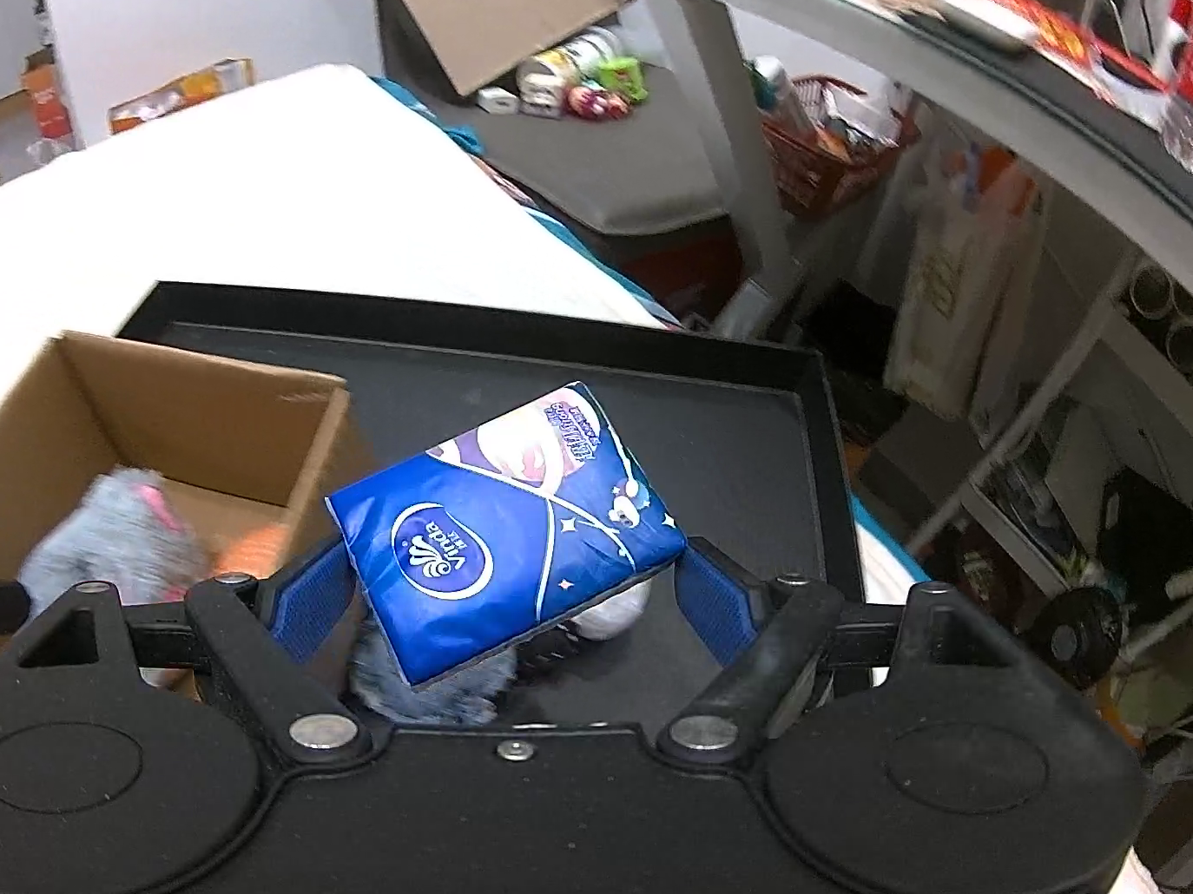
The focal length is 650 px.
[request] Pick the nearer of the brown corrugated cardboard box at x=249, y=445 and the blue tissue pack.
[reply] blue tissue pack
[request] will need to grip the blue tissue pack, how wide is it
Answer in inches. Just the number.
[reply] 2.5
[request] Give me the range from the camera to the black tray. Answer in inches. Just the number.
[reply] 13.5
